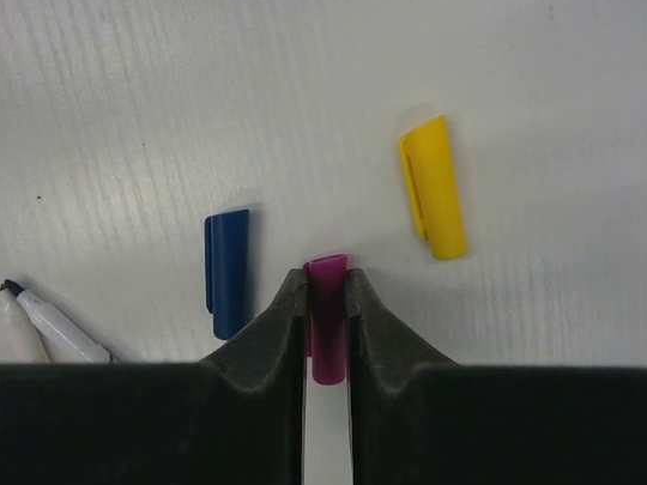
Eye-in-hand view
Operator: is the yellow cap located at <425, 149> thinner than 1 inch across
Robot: yep
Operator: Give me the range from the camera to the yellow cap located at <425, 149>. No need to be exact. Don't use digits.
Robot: five inches
